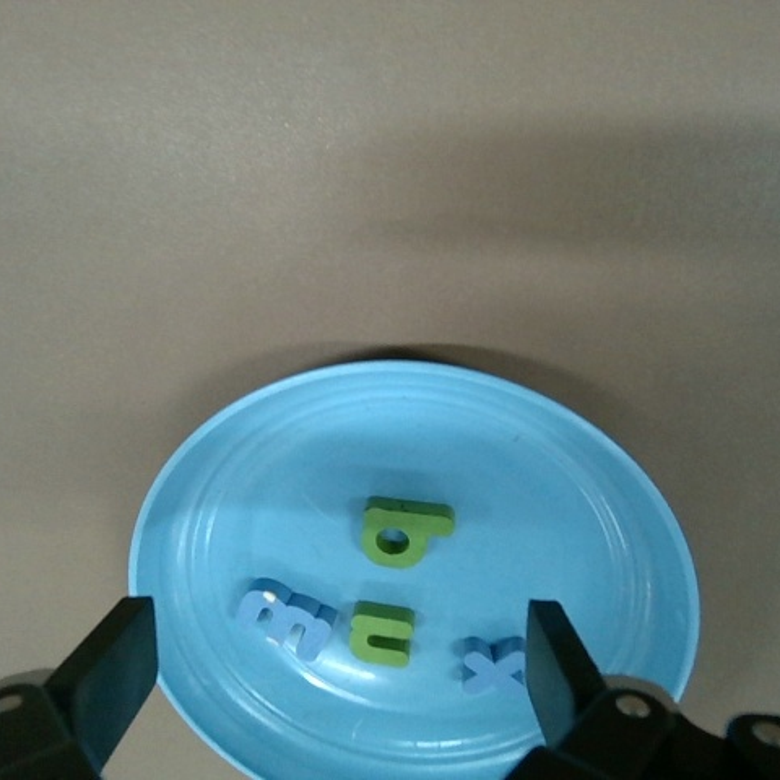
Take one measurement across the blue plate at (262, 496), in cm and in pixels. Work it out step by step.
Real size ~ 19.2 cm
Edges: (130, 570), (693, 570)
Size in the image = 693 - 130 = 563 px
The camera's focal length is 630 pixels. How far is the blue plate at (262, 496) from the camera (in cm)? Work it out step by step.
Distance = focal length * real size / size in the image = 630 * 19.2 / 563 = 21.5 cm
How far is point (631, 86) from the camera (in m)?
0.183
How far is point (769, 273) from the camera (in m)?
0.195
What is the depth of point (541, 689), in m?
0.135
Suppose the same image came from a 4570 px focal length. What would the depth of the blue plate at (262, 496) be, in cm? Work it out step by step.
Distance = focal length * real size / size in the image = 4570 * 19.2 / 563 = 155.9 cm
